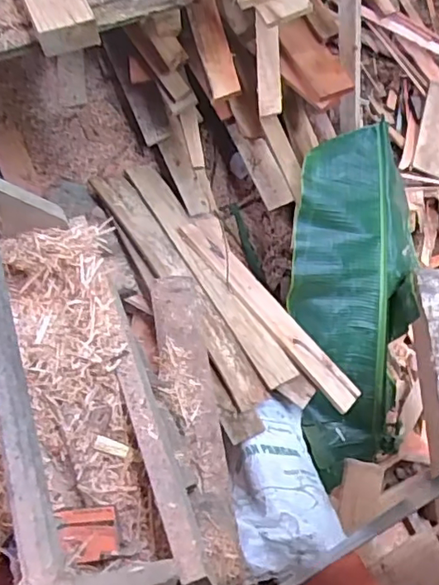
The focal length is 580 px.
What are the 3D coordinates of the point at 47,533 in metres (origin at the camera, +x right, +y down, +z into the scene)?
(-0.146, 0.205, 0.510)

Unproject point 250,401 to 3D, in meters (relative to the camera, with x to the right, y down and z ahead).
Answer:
(0.077, 0.264, 1.416)

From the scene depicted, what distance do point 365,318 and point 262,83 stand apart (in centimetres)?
71.9

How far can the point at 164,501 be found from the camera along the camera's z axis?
0.622m

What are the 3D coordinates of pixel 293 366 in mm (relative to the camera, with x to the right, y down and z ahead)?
(189, 189, 1484)

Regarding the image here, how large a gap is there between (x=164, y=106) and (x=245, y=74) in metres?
0.293

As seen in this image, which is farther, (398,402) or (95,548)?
(398,402)

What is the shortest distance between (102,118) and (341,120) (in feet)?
2.482

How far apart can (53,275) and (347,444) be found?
119.9 cm

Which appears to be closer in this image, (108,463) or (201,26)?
(108,463)

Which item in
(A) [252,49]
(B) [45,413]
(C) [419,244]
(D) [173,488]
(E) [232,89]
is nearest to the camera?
(D) [173,488]

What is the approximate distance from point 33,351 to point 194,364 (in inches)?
12.45

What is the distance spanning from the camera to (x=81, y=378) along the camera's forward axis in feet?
2.327

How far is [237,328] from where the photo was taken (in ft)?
4.965

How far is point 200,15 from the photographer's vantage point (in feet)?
5.121

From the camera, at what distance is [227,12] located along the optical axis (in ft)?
5.144

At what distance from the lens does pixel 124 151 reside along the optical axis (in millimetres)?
1840

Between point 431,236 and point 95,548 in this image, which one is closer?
point 95,548

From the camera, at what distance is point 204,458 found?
0.922 m

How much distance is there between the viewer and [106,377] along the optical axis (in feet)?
2.317

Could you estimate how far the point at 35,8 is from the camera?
4.174ft

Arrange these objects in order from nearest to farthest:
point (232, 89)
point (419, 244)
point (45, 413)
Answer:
point (45, 413) → point (232, 89) → point (419, 244)

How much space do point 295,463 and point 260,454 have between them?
8.5 centimetres
